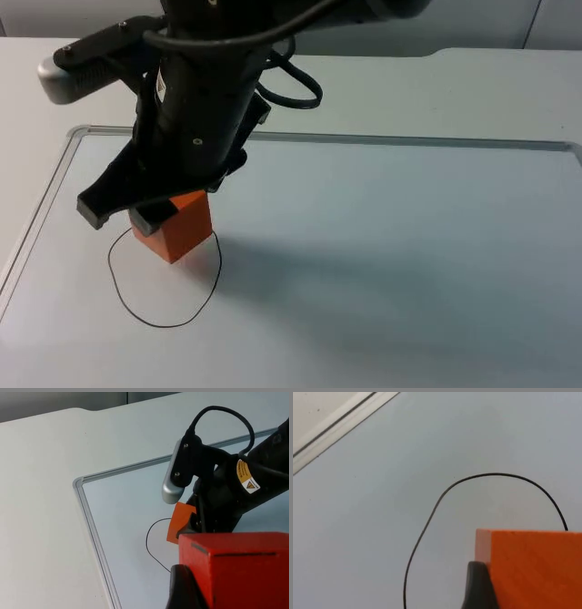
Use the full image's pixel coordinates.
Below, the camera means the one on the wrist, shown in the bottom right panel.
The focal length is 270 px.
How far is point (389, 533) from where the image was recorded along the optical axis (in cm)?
18.3

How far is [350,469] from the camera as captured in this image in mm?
186

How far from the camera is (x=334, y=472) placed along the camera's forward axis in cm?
18.7

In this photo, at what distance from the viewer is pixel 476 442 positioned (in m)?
0.185

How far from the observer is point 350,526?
0.184 metres

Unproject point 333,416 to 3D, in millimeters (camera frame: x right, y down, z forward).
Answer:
(-71, -63, 191)

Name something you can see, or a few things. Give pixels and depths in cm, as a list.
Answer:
- orange cube (537, 568): 10.2 cm

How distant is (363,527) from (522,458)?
11.5cm

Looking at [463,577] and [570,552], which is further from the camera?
[463,577]

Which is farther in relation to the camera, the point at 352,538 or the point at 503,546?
the point at 352,538

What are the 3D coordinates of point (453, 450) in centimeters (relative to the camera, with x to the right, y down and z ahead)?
(1.1, -3.9, 18.5)

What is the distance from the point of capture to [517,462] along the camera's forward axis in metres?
0.184

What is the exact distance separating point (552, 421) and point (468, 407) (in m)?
0.057

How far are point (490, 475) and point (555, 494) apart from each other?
4.4cm

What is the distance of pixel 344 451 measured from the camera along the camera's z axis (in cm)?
18.7

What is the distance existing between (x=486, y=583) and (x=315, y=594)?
0.436 feet

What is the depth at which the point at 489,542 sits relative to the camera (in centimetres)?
10.7

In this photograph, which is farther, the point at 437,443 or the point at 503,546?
the point at 437,443
